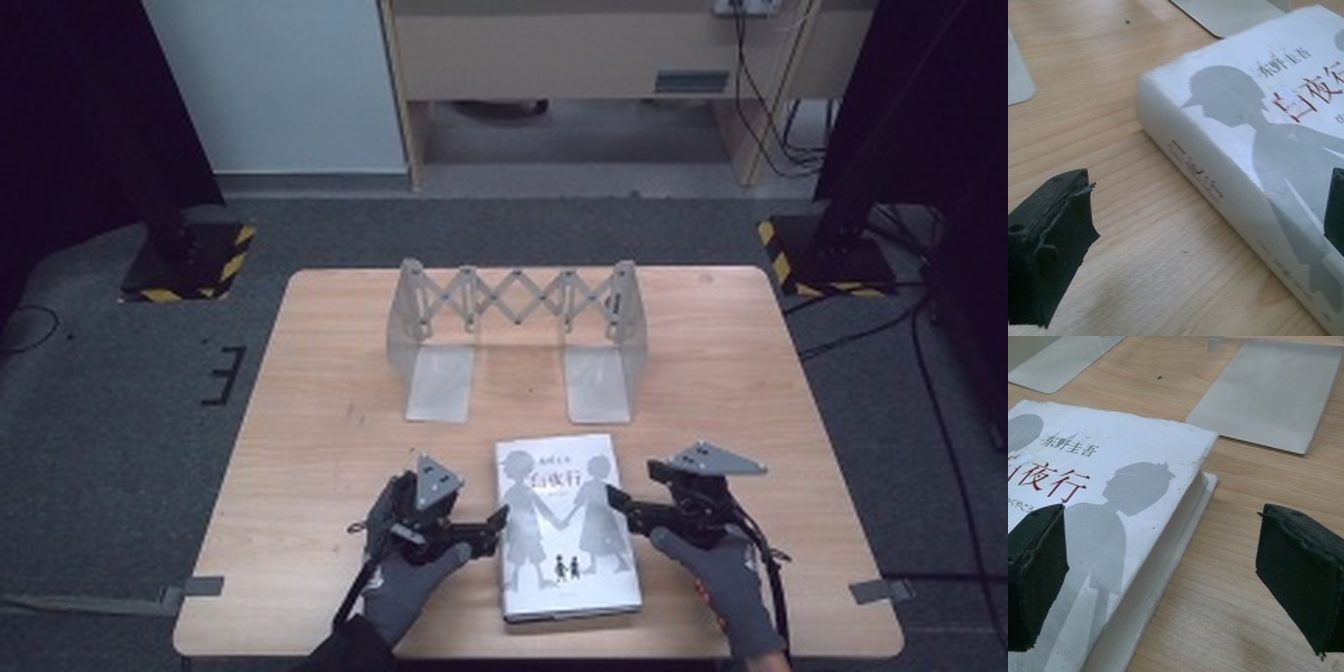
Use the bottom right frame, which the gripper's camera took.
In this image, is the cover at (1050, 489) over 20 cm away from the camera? No
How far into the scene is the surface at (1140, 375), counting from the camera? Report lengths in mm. 276 mm
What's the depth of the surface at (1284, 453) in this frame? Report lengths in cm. 19.7 cm
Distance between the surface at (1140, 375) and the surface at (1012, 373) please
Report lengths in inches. 6.0 in
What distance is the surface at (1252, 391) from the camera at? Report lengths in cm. 23.6 cm
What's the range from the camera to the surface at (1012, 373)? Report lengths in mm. 313 mm
